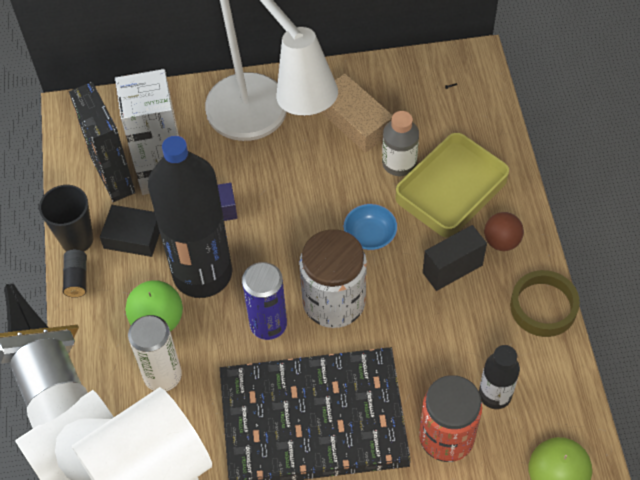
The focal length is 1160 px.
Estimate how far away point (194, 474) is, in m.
1.154
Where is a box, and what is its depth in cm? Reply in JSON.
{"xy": [102, 141], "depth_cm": 162.6}
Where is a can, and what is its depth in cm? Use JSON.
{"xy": [265, 300], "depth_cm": 152.2}
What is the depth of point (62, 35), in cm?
184.1
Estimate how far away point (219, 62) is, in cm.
195.1
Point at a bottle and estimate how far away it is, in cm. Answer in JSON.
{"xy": [400, 144], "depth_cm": 169.8}
